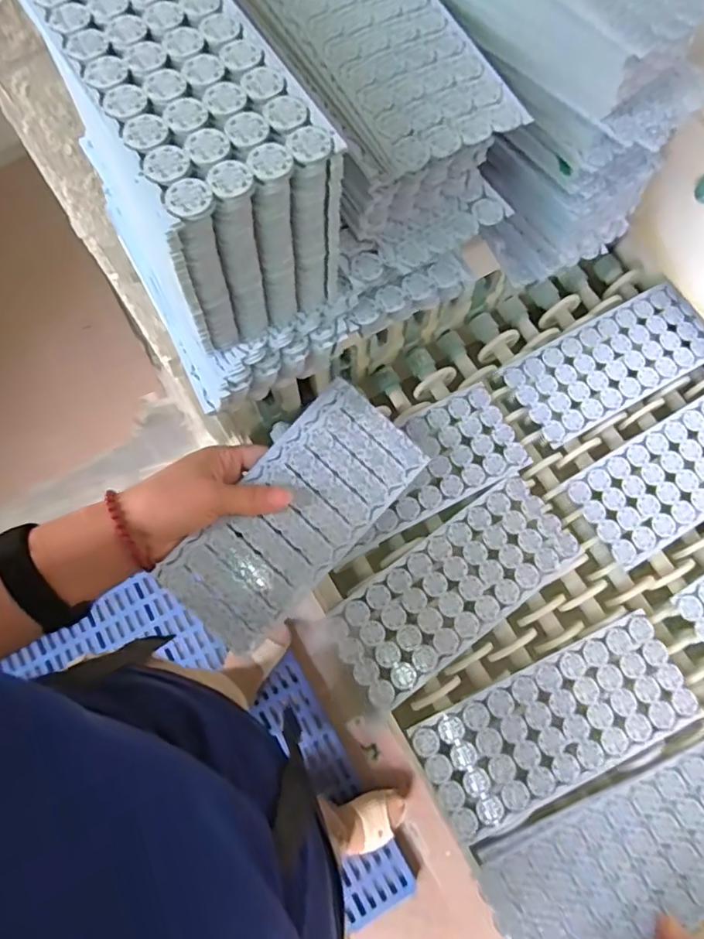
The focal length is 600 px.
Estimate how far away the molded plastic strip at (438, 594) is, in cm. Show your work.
Opposite edges: (347, 692), (558, 520)
Actual span ≈ 21.0 cm
Apparent span = √((558 − 347)² + (692 − 520)²) = 272 px
Distance from the camera = focal length × actual span ÷ apparent span = 600 × 21.0 ÷ 272 = 46.3 cm
